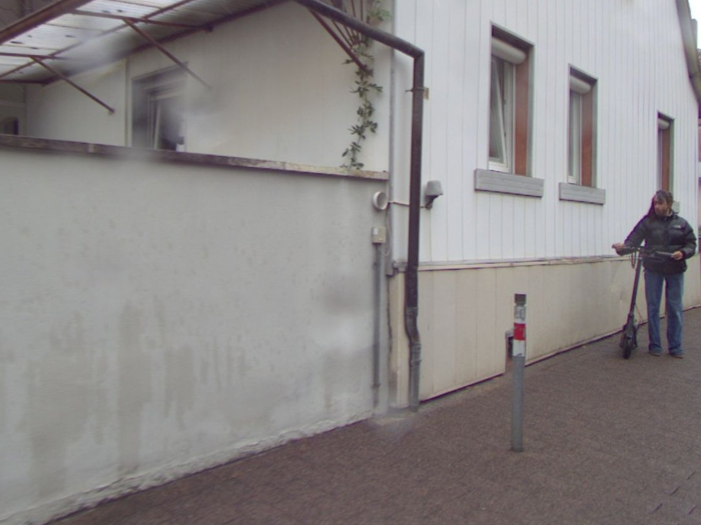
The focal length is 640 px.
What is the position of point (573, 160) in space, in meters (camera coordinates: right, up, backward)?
(2.69, 1.22, -8.16)

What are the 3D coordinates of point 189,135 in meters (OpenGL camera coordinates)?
(-1.57, 1.19, -6.06)

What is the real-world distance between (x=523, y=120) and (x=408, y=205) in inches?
93.4

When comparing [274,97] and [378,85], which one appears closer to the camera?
[378,85]

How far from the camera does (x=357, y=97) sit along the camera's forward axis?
4.87 m

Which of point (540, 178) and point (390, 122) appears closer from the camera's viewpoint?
point (390, 122)

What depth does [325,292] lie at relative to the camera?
4.26 metres

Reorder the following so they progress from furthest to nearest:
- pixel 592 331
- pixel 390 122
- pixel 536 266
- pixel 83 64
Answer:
pixel 592 331
pixel 83 64
pixel 536 266
pixel 390 122

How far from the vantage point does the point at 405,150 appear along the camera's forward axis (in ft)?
15.7

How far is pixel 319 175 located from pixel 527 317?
9.74 ft

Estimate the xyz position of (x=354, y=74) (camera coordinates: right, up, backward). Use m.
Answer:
(0.03, 1.39, -4.86)

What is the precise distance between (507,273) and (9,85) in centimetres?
731

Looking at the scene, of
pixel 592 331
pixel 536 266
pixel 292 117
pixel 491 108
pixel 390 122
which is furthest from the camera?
pixel 592 331

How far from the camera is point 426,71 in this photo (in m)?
4.96

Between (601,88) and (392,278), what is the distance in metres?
4.70

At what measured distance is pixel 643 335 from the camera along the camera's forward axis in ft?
24.9

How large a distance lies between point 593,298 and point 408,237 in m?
3.72

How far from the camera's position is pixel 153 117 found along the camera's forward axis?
690 centimetres

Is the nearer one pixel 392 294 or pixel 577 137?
pixel 392 294

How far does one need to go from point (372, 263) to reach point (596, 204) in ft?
14.2

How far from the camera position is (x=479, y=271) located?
5.56 meters

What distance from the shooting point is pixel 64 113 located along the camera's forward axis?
7.57m

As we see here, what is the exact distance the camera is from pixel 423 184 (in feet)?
16.3
